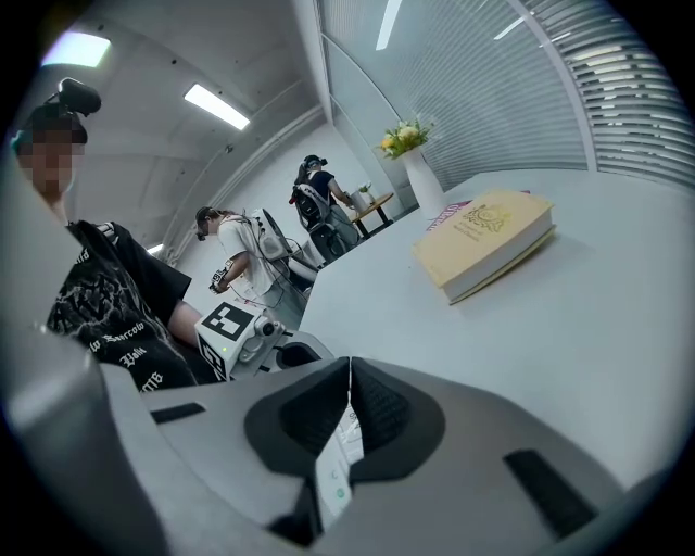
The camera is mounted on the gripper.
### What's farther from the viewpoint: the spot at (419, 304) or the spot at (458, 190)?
the spot at (458, 190)

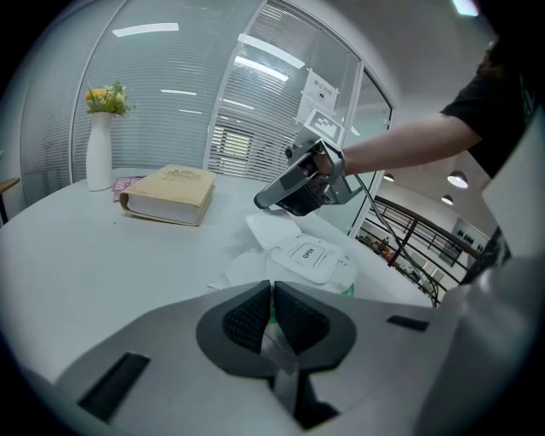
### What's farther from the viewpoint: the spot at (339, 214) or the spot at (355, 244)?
the spot at (339, 214)

